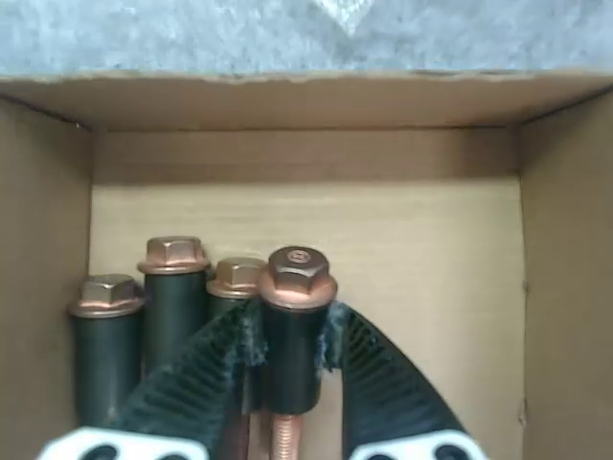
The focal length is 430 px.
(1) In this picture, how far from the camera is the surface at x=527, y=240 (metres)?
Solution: 0.145
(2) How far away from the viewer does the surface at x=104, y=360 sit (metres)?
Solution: 0.122
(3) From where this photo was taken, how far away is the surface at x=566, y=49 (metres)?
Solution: 0.147
